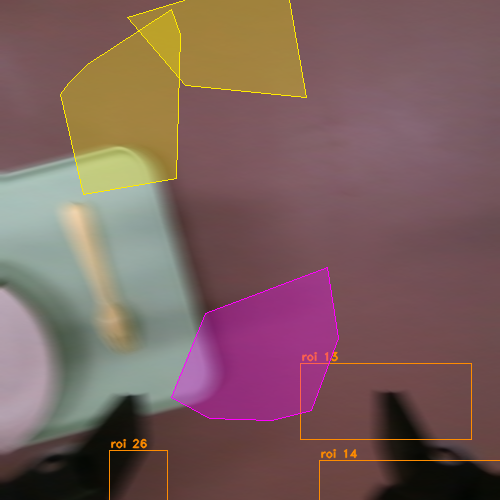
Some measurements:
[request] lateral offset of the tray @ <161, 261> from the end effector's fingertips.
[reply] left: 11.2 cm
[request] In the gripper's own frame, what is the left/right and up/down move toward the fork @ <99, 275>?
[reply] left: 17.2 cm, then up: 0.9 cm
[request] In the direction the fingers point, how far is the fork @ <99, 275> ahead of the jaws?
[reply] 23.6 cm
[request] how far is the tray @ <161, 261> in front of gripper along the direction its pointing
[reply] 24.1 cm
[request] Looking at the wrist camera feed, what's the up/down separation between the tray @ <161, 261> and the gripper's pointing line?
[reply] up: 2.2 cm
